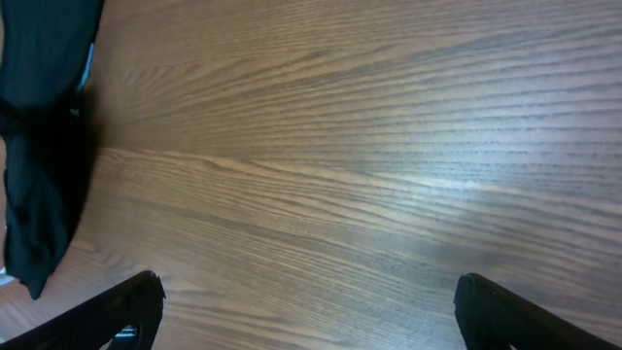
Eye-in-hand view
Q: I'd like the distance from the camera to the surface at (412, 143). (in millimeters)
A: 281 mm
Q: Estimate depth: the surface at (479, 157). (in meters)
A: 0.255 m
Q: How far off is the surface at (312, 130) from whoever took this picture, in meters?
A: 0.330 m
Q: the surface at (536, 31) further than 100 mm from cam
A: yep
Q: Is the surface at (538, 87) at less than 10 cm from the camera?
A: nope
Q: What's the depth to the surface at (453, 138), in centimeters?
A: 26.5 cm
